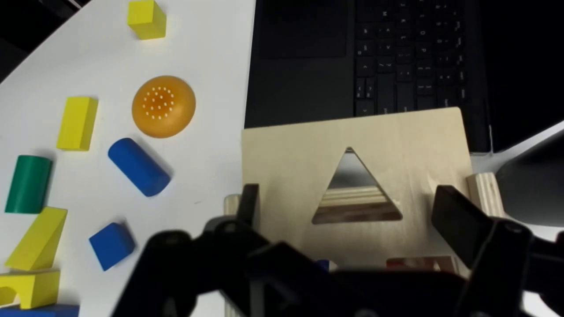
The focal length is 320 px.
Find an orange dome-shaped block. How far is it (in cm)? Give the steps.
Position in the image: (163, 108)
Edges: (132, 106), (194, 106)
Size in pixels = 194 - 132 = 62 px
Physical size ≈ 6.7 cm
Depth = focal length * physical size / size in pixels = 320 * 6.7 / 62 = 34.6 cm
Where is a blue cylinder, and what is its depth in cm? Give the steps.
Position in the image: (142, 170)
Edges: (115, 142), (161, 190)
Size in pixels = sqrt((161 - 115)^2 + (190 - 142)^2) = 66 px
Physical size ≈ 6.6 cm
Depth = focal length * physical size / size in pixels = 320 * 6.6 / 66 = 32.0 cm
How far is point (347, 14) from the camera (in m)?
0.34
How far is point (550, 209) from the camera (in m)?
0.23
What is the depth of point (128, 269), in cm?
32.1
